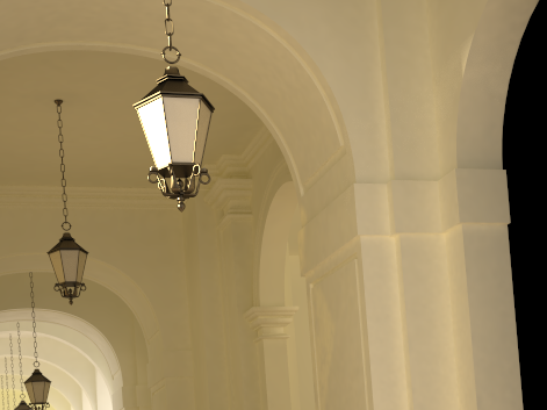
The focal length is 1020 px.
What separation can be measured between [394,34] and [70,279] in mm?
5467

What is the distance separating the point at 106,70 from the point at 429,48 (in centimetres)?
480

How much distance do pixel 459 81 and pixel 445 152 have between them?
56cm

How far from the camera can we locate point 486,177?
834 cm

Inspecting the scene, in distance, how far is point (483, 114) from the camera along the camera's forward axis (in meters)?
8.45

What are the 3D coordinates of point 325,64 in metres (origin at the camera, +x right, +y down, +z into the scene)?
(0.42, -1.10, 8.72)

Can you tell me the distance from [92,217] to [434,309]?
367 inches

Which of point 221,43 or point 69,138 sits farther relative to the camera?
point 69,138

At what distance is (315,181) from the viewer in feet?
31.1

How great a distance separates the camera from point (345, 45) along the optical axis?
347 inches

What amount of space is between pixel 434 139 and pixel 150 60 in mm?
4663

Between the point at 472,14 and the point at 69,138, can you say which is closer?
the point at 472,14

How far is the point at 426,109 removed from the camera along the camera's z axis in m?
8.76

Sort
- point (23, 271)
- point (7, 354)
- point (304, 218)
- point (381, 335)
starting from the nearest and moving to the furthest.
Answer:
1. point (381, 335)
2. point (304, 218)
3. point (23, 271)
4. point (7, 354)

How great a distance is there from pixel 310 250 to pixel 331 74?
1.60m

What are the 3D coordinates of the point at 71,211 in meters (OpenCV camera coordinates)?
(-3.20, 0.12, 16.51)

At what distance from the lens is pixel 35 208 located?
16347 millimetres

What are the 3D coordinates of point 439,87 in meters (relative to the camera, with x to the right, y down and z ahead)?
(1.35, -0.92, 8.72)

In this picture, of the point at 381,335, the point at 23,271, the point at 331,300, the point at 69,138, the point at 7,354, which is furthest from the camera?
the point at 7,354

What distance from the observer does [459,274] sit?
8.21 m

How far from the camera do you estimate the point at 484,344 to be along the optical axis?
7977 millimetres

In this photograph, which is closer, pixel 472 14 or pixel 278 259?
pixel 472 14

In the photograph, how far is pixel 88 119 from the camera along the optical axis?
13.8 m
